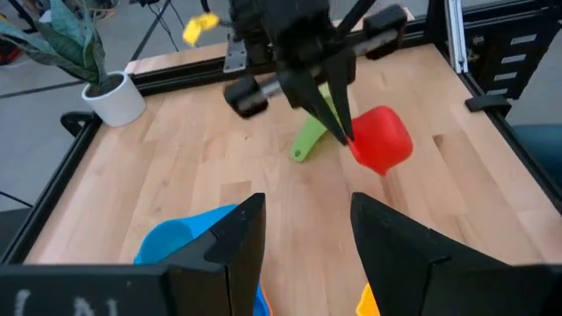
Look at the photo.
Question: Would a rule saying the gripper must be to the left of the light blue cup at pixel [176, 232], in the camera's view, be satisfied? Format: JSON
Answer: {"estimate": "no"}

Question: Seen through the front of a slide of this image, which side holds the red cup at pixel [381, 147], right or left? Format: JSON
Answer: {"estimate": "right"}

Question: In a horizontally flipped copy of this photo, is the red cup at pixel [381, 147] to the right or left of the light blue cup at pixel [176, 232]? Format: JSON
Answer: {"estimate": "left"}

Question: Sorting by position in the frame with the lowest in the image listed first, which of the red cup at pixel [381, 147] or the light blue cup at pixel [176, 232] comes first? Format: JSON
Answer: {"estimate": "the light blue cup"}

